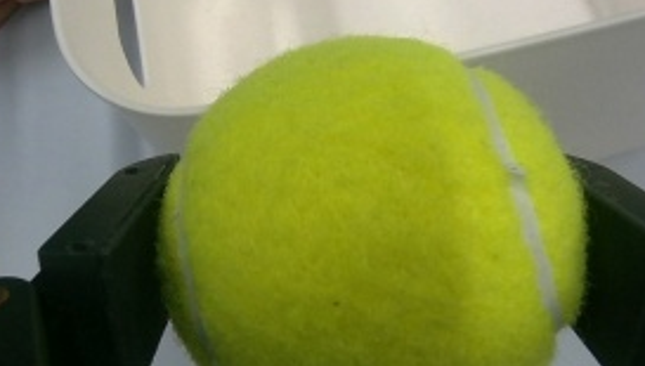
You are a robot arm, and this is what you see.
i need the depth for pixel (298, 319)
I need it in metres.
About 0.072 m.
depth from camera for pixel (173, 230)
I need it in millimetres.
About 83 mm.
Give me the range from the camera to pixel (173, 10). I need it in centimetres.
About 27.1 cm.
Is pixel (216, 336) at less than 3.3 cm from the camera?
Nope.
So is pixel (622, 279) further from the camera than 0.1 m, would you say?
Nope.
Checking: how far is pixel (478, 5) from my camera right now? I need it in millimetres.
About 294 mm.
